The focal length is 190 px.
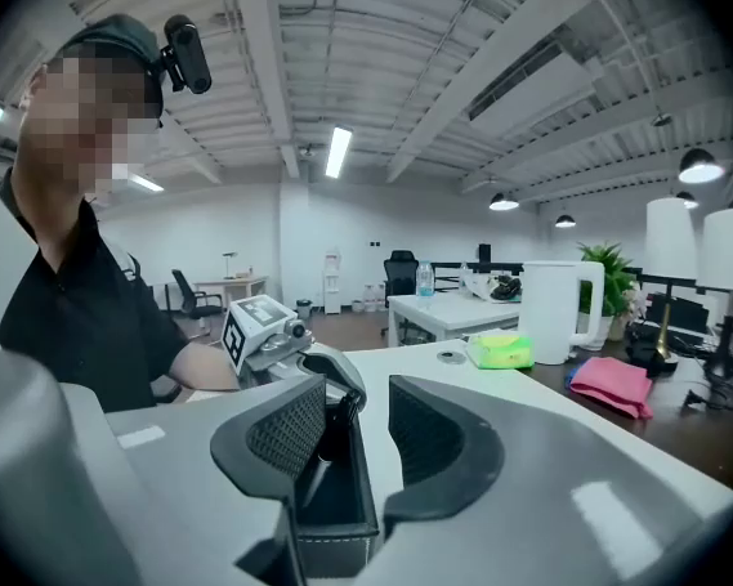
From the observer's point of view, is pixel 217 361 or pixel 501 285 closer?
pixel 217 361

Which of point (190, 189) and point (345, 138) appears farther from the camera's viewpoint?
point (190, 189)

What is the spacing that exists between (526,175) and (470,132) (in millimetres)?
1946

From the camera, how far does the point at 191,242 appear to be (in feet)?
9.980

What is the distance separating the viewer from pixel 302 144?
2.681 m

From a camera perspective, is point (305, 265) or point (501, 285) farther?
point (305, 265)

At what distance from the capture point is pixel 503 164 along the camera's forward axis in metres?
2.854

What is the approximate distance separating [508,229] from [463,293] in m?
4.568

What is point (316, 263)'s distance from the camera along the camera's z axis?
3.682 metres

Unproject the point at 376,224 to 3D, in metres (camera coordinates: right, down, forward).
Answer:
(0.216, -1.379, 3.797)

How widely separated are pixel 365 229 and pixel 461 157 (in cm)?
242.4

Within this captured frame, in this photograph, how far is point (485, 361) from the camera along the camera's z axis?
0.355 meters

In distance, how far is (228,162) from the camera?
2.822 m

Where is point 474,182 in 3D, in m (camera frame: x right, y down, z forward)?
(2.364, -2.356, 3.561)

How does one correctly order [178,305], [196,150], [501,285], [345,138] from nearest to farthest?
1. [501,285]
2. [345,138]
3. [196,150]
4. [178,305]

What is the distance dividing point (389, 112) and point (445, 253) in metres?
2.928

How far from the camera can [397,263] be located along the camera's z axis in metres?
2.886

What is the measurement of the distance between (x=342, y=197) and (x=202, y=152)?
109.48 inches

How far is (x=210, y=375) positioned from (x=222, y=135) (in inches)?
143.81

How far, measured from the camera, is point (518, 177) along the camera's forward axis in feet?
10.498

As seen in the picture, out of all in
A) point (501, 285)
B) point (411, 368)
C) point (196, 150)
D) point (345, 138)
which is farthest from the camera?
point (196, 150)

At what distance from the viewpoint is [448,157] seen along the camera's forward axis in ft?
10.341

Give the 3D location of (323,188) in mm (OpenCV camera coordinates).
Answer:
(-831, -2064, 3495)
